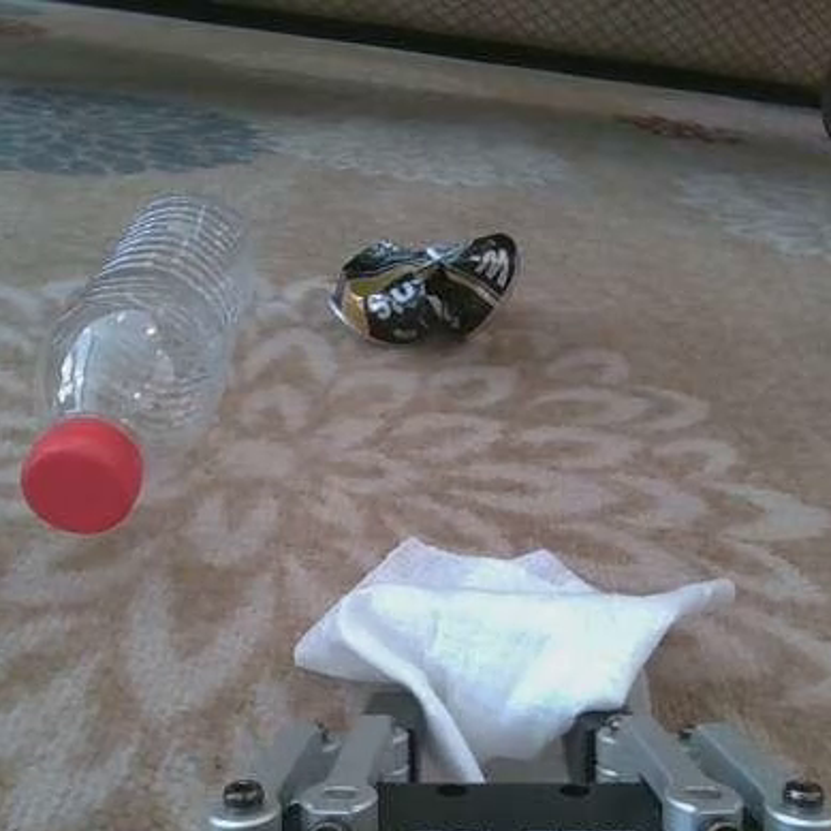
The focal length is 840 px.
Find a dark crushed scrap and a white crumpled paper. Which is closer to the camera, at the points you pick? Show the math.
Dark crushed scrap: at (424, 289), depth ≈ 40.7 cm
White crumpled paper: at (505, 644), depth ≈ 21.6 cm
Comparison: 21.6 < 40.7
Answer: white crumpled paper
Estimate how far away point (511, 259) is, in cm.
42.7
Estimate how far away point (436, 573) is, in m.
0.275
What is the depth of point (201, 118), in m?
0.875
